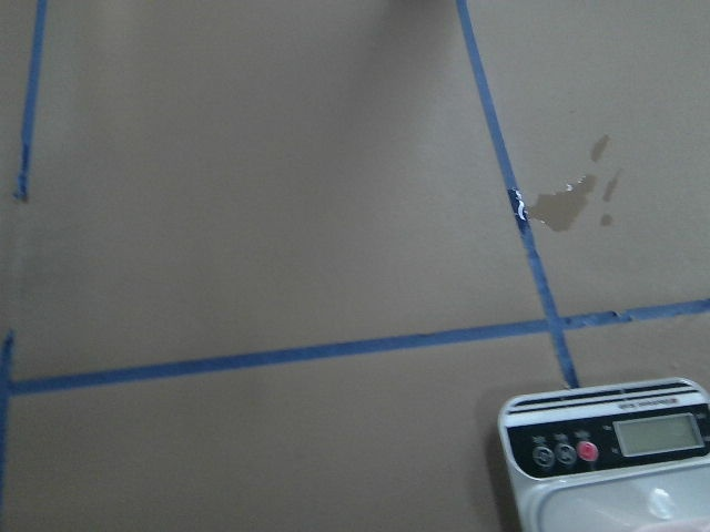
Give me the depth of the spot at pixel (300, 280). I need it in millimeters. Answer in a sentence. The z-distance from the camera to the spot at pixel (300, 280) is 393 mm.
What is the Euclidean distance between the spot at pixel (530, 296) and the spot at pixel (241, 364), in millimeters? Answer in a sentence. The straight-line distance between the spot at pixel (530, 296) and the spot at pixel (241, 364) is 222 mm.
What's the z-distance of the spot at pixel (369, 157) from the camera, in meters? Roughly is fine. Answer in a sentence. The distance between the lens and the spot at pixel (369, 157) is 0.43 m.
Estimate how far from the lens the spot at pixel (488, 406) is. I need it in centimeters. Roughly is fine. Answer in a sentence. In this image, the depth of the spot at pixel (488, 406) is roughly 36 cm.
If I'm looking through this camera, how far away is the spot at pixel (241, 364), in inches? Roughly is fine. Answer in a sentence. From where the picture was taken, the spot at pixel (241, 364) is about 15 in away.
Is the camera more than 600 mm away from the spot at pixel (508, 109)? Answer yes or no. No
